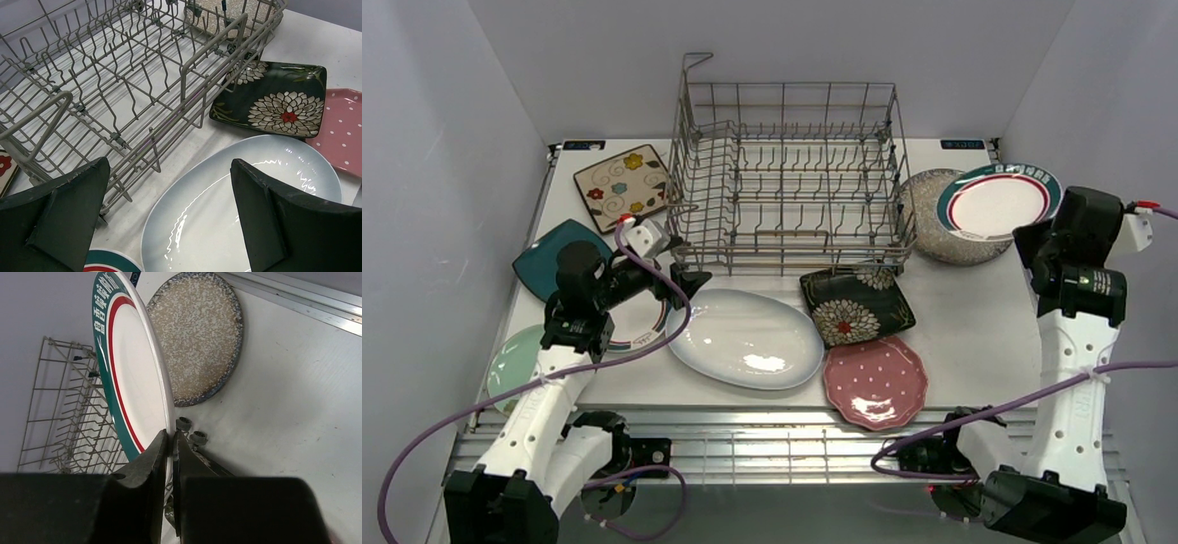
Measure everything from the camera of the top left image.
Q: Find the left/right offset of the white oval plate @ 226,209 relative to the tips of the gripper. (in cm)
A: 8.2 cm to the right
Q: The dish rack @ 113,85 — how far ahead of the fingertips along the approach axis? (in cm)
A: 32.5 cm
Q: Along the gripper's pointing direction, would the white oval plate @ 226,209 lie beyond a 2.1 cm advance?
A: yes
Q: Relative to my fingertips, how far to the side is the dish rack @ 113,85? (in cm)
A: 14.0 cm to the left
